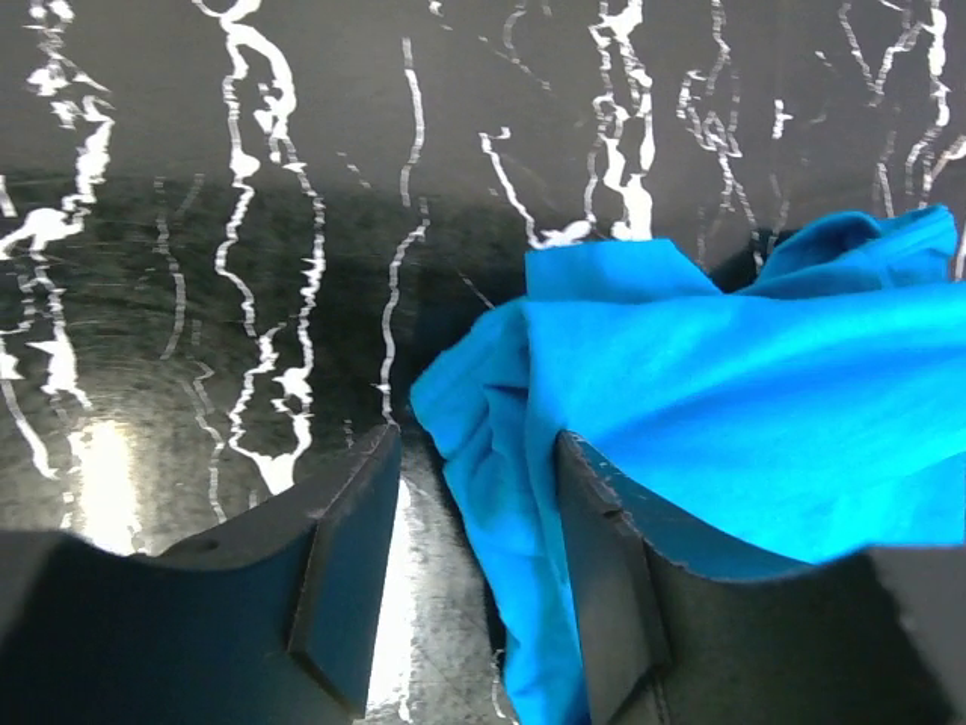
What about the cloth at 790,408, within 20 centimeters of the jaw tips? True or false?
true
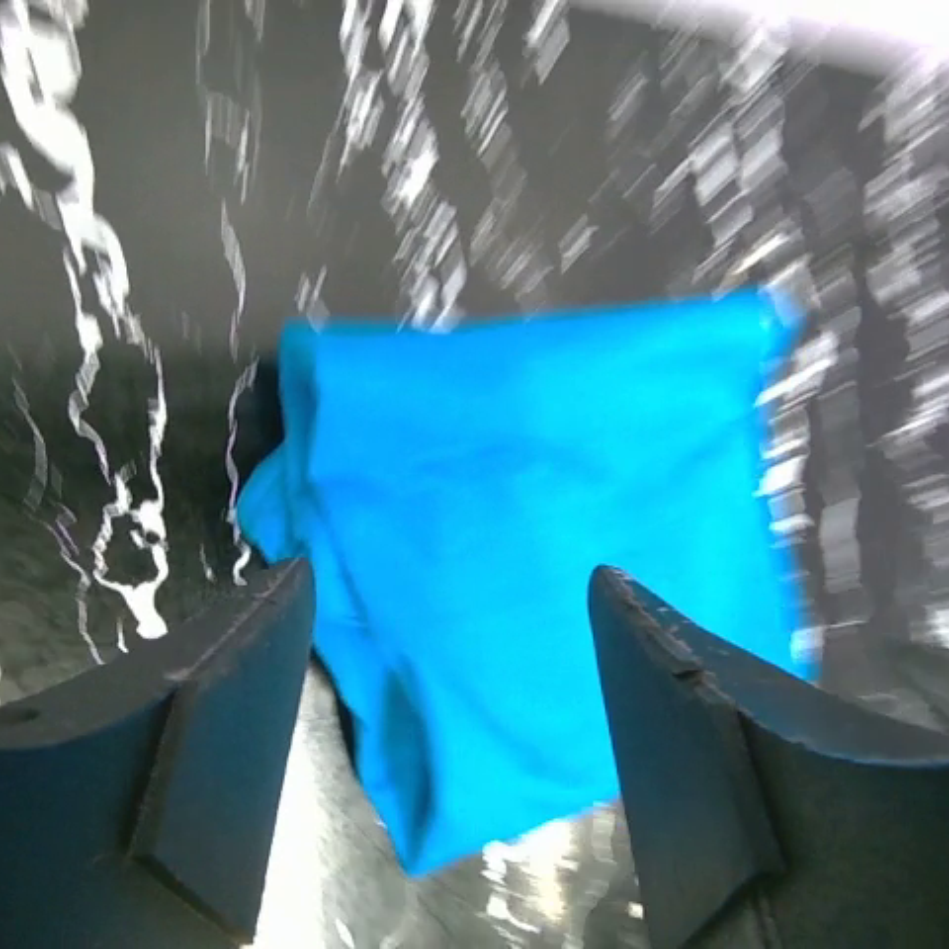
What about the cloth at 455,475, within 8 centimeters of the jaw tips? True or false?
false
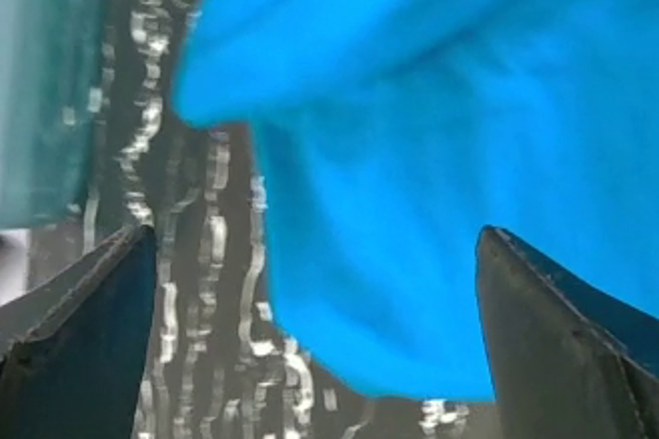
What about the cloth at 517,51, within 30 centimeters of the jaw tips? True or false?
true
